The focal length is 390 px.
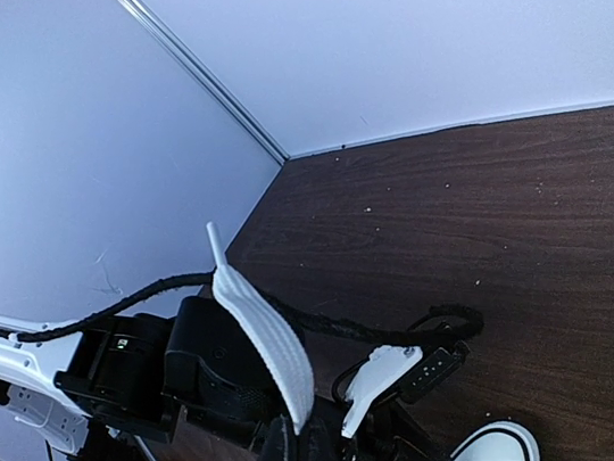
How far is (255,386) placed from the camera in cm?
17.2

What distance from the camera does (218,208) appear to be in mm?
895

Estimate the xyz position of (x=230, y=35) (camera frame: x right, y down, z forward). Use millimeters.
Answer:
(-155, -400, 714)

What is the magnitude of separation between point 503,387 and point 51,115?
0.861 m

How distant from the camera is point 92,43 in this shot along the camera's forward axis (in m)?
0.679

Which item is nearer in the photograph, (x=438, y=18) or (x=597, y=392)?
(x=597, y=392)

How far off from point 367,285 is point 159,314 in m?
0.499

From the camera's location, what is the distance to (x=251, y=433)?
0.740 ft

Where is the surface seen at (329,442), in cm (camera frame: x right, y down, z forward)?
(0.5, 4.7, 7.7)

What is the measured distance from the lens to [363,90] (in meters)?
0.673

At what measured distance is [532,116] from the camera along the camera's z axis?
0.497 meters

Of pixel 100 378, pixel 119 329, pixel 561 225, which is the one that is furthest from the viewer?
pixel 561 225

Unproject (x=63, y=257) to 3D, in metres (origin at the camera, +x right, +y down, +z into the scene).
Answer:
(-0.488, 0.056, 0.666)

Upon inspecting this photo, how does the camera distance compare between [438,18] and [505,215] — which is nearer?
[505,215]

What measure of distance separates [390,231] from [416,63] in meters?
0.275

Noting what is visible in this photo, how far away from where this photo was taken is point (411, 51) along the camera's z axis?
1.805 feet

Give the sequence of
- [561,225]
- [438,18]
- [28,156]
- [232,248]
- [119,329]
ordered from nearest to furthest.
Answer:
1. [119,329]
2. [561,225]
3. [438,18]
4. [28,156]
5. [232,248]

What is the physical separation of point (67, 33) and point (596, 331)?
3.279ft

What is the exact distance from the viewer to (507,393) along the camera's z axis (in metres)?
0.302

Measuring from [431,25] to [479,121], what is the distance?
17.7cm

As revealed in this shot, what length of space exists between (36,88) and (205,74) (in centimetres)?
39.4

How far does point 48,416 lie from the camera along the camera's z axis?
1.273ft

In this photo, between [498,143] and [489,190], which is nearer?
[489,190]
